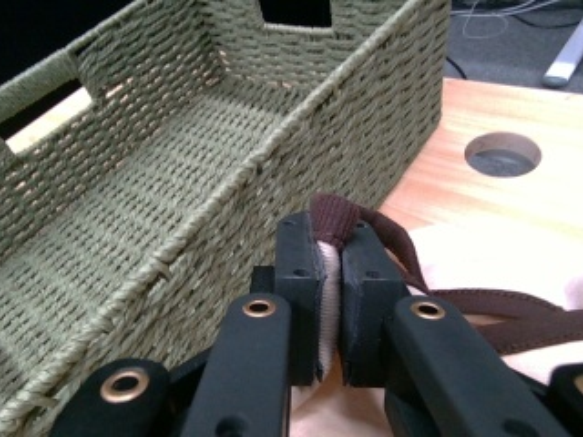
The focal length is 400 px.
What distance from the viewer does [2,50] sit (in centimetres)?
85.4

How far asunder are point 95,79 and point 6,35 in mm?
746

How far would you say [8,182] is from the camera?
12.26 inches

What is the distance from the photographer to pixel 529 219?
25.0 cm

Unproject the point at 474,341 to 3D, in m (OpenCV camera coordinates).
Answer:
(0.029, 0.020, 0.064)

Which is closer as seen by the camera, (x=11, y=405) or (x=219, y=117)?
(x=11, y=405)

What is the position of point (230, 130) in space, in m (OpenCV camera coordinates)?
(-0.059, -0.085, 0.380)

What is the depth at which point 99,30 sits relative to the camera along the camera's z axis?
0.325 m

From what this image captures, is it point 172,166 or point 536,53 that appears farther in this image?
point 536,53

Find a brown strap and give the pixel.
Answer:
[529,315]

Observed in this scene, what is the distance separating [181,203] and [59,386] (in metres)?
0.218

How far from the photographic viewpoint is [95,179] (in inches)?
14.49

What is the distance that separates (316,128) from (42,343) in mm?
240

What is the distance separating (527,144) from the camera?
11.44 inches

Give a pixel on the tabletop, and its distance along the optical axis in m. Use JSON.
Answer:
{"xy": [503, 153], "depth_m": 0.300}

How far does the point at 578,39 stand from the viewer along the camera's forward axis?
1.312m

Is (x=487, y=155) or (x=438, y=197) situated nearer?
(x=438, y=197)

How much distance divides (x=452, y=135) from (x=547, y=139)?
64 mm

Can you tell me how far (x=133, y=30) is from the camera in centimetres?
34.8
